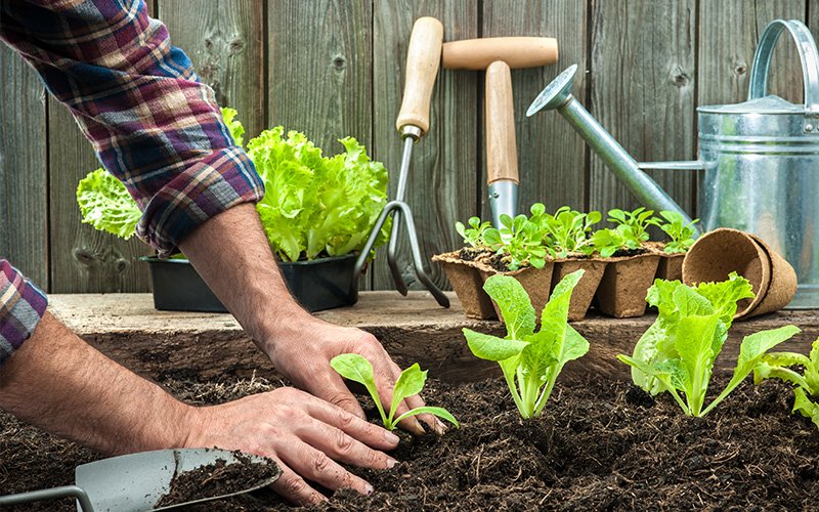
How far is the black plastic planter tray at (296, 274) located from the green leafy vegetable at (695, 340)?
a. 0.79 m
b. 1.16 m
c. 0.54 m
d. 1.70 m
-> c
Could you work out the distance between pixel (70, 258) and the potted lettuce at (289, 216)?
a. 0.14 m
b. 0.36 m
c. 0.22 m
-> b
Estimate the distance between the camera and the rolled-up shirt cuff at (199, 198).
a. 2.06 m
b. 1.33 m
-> b
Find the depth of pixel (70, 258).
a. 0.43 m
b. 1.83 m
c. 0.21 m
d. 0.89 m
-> b
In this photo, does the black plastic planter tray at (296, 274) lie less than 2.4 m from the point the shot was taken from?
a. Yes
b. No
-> a
